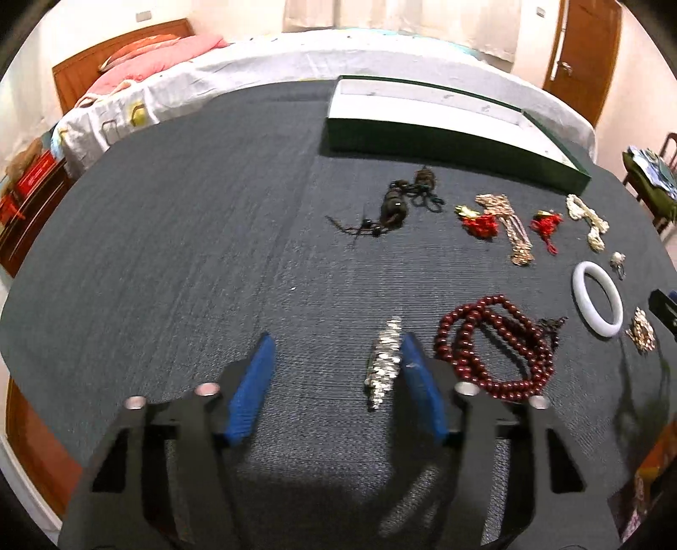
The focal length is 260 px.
The silver brooch near 385,360 appears at a camera distance of twelve centimetres.
The z-distance from the camera to point 174,132 is twenty-nine centimetres.
The difference in camera distance, point 391,179 minus point 426,485, is twelve centimetres.
The photo places point 546,249 at a depth of sixteen centimetres.
Of point 485,88 and point 159,358, nearest the camera position is point 159,358.
The depth at point 129,350 is eleven centimetres.
distance from point 426,485 to point 391,179 is roughly twenty-one centimetres
